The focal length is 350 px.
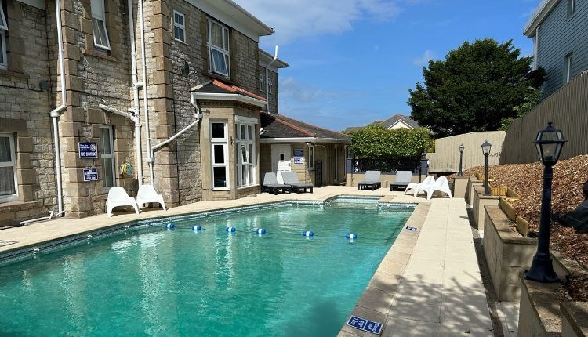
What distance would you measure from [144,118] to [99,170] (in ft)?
7.75

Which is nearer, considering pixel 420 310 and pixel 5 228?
pixel 420 310

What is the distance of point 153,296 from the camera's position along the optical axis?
5.61 m

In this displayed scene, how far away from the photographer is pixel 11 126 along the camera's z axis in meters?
9.30

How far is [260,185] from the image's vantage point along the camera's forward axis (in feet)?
55.6

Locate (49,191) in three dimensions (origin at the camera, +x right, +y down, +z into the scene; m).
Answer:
(-7.30, 0.69, 10.45)

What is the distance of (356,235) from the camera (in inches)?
358

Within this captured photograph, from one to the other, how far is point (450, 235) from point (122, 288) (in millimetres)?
6544

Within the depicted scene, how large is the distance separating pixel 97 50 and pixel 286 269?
9515 millimetres

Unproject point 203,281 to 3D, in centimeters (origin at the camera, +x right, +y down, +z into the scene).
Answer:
(-162, 202, 626)

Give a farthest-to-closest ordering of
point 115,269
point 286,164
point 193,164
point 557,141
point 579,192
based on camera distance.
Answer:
point 286,164 → point 193,164 → point 115,269 → point 579,192 → point 557,141

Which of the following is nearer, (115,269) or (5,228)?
(115,269)

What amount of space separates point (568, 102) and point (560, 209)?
194 inches

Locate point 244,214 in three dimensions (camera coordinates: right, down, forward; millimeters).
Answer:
(-1795, 1653, 12633)

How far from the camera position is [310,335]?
174 inches

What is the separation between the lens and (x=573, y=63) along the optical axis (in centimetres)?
1656

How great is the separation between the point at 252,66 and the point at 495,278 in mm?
15726

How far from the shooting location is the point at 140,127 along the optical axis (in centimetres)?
1245

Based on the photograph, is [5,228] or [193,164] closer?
[5,228]

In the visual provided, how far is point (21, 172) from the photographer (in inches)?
380

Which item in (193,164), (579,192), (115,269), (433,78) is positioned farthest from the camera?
(433,78)

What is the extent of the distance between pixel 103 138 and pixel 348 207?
9.12 meters

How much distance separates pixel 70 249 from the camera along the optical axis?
836 cm
